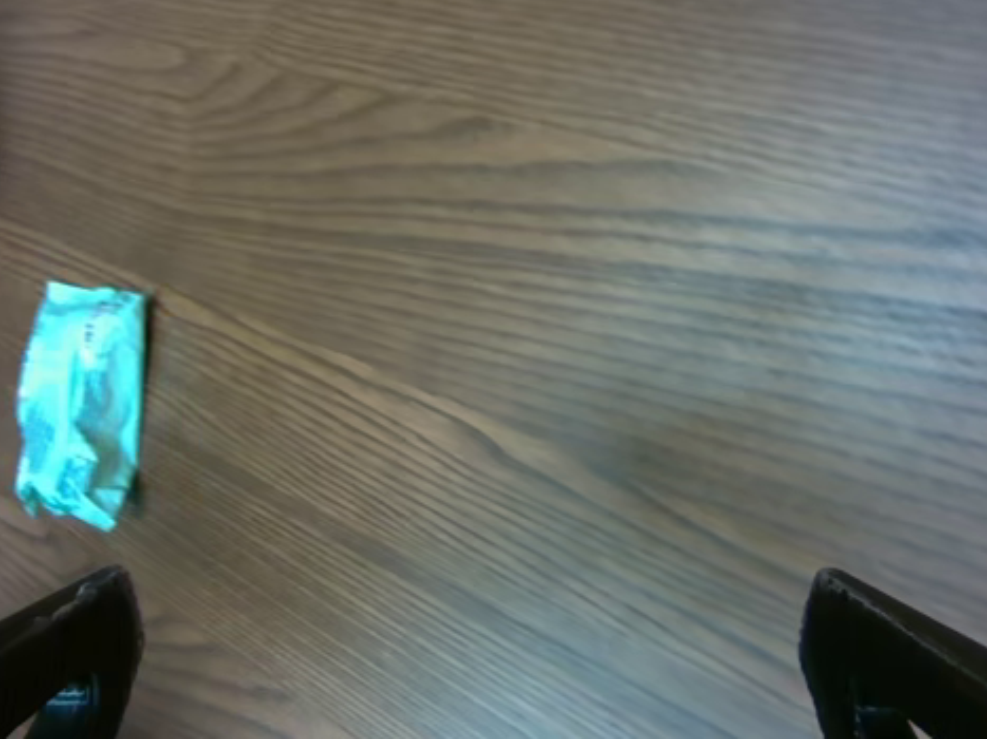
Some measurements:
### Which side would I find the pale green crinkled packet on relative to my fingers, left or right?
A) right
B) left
B) left

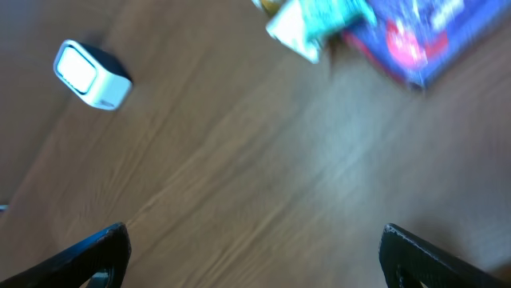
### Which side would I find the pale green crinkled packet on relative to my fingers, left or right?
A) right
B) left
A) right

